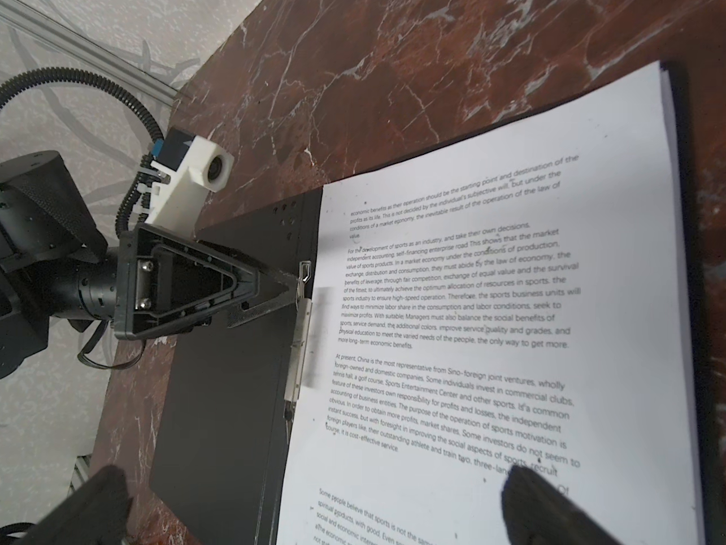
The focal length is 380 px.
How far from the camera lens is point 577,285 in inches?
7.47

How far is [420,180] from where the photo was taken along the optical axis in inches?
10.31

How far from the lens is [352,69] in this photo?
34.6cm

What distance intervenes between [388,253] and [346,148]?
4.37 inches

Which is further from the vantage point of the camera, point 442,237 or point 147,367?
point 147,367

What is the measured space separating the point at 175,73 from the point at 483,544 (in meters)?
0.89

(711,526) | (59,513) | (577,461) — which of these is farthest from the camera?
(577,461)

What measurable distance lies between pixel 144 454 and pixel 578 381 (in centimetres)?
50.3

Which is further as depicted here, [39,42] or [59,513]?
[39,42]

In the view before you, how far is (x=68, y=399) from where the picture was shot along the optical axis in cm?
66.2

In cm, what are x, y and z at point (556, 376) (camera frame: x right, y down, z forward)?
(8.5, 4.4, 18.7)

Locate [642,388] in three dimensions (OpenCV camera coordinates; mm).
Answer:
(108, 43, 168)

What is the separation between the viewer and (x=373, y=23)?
1.115 feet

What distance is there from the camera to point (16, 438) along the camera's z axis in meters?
0.60

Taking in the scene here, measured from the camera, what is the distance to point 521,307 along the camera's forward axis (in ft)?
0.67

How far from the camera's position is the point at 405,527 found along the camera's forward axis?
214 mm

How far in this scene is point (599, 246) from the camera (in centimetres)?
18.8

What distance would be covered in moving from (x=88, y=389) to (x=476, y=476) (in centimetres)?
78.0

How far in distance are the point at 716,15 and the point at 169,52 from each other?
0.80 m

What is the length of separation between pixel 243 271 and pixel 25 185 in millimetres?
157

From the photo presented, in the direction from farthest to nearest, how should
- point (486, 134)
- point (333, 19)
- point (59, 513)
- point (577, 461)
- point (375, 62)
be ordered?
point (333, 19)
point (375, 62)
point (486, 134)
point (577, 461)
point (59, 513)

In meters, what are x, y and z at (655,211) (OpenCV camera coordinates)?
(0.120, -0.024, 0.178)

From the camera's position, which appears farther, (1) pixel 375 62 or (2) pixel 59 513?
(1) pixel 375 62
